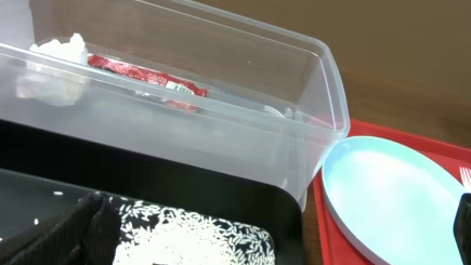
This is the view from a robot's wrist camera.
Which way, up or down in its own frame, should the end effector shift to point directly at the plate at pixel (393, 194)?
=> For pointing at the plate at pixel (393, 194), the required vertical shift in the gripper's own frame is down.
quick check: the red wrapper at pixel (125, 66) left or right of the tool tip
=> Easy: left.
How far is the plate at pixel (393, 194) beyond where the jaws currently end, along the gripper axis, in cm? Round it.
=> Approximately 22cm.
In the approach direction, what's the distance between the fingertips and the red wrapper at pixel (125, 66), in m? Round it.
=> Roughly 0.30m.
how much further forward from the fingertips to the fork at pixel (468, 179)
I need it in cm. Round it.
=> Something like 28cm.
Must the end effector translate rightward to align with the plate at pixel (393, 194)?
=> yes
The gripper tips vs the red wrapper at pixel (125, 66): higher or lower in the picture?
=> In the picture, the gripper tips appear lower than the red wrapper at pixel (125, 66).
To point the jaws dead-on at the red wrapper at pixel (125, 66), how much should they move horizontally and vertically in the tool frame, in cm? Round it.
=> To center the red wrapper at pixel (125, 66) on the tool axis, the gripper moves 19cm to the left and 8cm down.
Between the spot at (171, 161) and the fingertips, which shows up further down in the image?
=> The fingertips are further down in the image.
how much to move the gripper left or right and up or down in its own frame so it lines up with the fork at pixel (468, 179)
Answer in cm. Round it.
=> The sideways and vertical offset from the gripper's axis to the fork at pixel (468, 179) is 23cm to the right and 23cm down.
